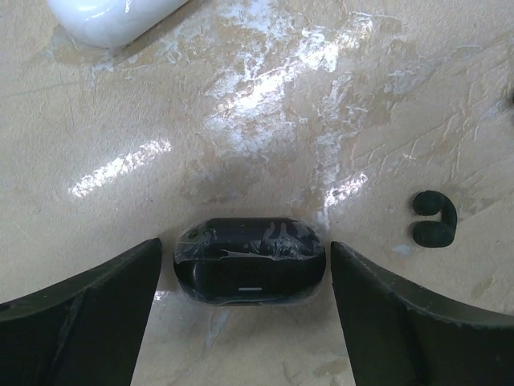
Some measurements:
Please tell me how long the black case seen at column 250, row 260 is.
0.064 m
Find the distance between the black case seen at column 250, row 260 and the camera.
0.128 m
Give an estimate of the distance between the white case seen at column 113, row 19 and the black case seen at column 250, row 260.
0.106 m
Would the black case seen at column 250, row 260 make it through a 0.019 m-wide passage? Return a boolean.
false
